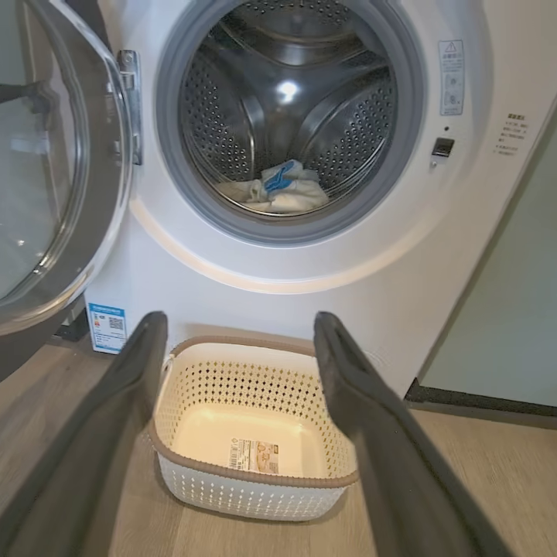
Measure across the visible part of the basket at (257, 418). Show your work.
True span ≈ 24.8 cm
Endpoints: (244, 516), (267, 344)
Span in pixels = √((267 − 244)² + (516 − 344)²) = 174 px
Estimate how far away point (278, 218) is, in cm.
58.7
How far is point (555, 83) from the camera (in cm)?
39.3
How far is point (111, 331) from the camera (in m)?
0.708
